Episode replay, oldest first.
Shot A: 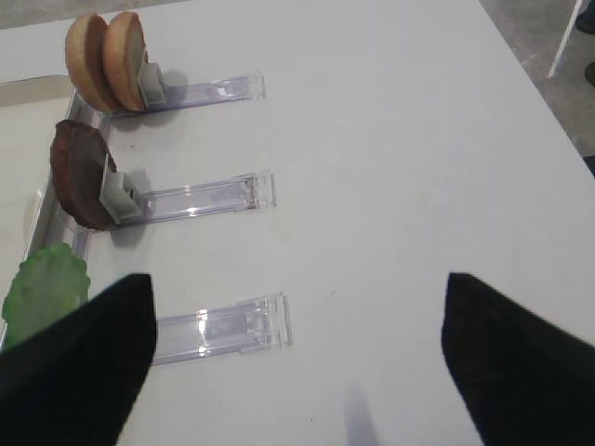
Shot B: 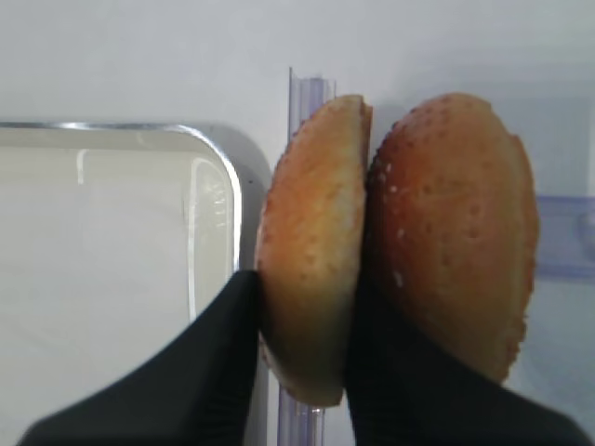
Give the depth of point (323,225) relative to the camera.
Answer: 10.3 cm
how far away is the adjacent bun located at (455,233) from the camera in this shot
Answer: 10.2 cm
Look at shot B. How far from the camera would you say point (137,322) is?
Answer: 21.7 cm
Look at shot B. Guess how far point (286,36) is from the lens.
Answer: 19.6 cm
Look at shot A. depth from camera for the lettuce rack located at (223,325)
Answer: 33.8 cm
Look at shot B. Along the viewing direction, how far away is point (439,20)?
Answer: 18.2 cm
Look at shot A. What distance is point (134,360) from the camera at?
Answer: 10.8 cm
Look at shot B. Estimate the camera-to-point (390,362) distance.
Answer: 7.5 cm
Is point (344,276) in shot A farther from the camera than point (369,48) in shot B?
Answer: yes
